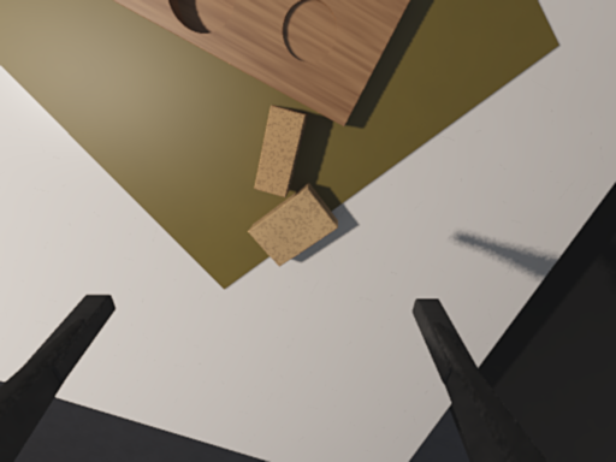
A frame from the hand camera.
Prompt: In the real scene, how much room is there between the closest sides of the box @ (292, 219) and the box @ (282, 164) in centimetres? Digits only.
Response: 0.5

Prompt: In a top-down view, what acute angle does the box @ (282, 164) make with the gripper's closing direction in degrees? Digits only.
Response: 77

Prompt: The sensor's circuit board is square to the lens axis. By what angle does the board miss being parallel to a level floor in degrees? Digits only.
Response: 22

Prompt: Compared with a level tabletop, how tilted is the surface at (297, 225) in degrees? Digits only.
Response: 0

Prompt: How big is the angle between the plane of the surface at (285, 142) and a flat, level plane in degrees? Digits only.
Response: 0

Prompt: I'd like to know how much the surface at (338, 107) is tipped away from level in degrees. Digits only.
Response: 0

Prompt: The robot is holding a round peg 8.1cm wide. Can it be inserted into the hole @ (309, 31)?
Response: No.

